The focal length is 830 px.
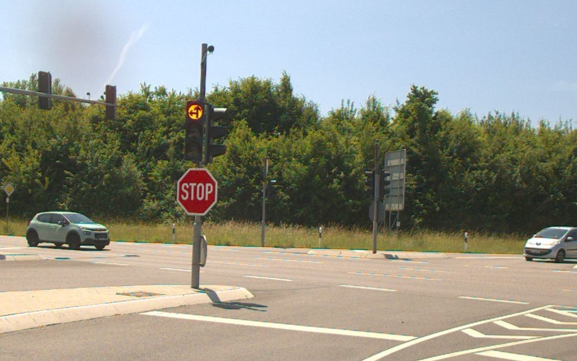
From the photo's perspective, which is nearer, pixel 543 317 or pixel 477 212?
pixel 543 317

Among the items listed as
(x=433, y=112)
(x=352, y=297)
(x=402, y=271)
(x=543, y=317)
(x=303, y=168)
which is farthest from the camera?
(x=433, y=112)

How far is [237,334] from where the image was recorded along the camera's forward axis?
1124 centimetres

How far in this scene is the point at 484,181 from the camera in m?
62.4

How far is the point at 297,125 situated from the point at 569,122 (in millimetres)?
24507

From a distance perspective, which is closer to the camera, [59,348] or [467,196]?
[59,348]

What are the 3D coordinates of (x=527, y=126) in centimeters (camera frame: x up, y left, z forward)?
(414, -1962, 7056)

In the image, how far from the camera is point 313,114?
6862 centimetres

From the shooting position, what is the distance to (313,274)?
23968 mm

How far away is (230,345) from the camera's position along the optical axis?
10217 millimetres

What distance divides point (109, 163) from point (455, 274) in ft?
135

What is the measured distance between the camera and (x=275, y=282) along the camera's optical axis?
20.9 m

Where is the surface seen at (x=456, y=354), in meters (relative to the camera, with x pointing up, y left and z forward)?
(-2.01, -2.03, 10.21)

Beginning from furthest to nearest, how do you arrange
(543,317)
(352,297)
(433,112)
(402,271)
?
(433,112)
(402,271)
(352,297)
(543,317)

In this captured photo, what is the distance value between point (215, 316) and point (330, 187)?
150ft

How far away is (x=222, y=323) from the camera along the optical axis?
40.7 feet

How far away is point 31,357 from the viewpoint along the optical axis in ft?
28.7

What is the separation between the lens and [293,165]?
194 feet

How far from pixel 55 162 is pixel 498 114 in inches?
1462

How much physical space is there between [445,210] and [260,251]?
28777mm

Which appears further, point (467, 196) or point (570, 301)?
point (467, 196)

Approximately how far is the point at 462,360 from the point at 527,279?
16.0 meters

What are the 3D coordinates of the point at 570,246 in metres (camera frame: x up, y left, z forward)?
(-2.67, -11.87, 36.14)
